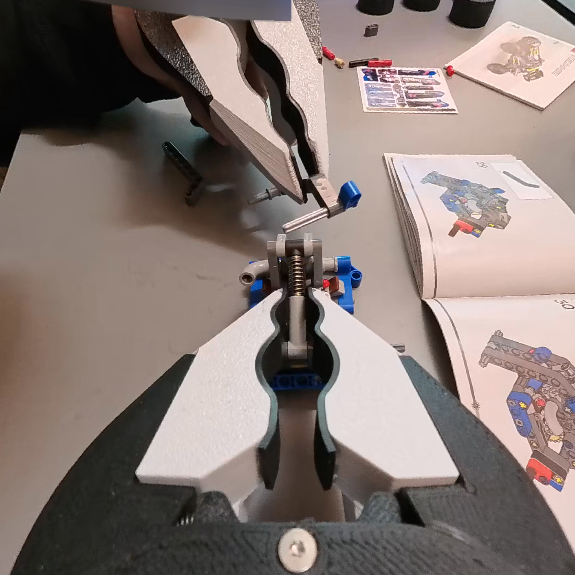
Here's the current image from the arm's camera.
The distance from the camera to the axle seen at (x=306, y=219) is 16.3 centimeters.
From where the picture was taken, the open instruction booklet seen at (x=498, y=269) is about 19.3 centimeters away.
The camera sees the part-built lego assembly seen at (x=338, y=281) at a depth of 17.4 centimeters.
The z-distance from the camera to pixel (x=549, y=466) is 13.8 centimeters.
